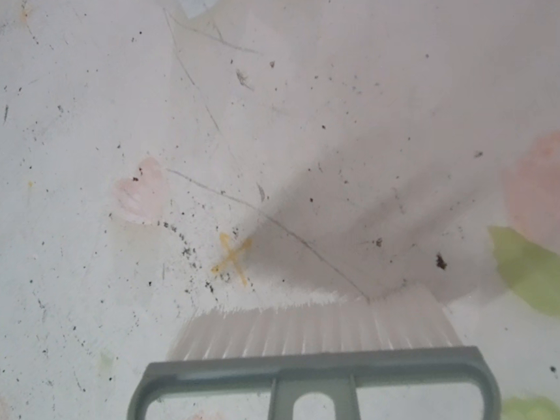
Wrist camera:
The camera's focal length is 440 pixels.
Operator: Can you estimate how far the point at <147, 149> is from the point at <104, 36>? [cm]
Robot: 7.1 centimetres
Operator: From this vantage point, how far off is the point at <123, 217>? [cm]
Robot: 24.4 centimetres
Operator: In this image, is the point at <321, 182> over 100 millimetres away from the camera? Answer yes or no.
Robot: yes
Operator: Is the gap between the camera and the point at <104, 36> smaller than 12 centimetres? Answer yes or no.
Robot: no
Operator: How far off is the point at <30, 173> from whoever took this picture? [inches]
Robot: 11.1 inches
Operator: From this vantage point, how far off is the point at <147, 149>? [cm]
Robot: 24.1 centimetres
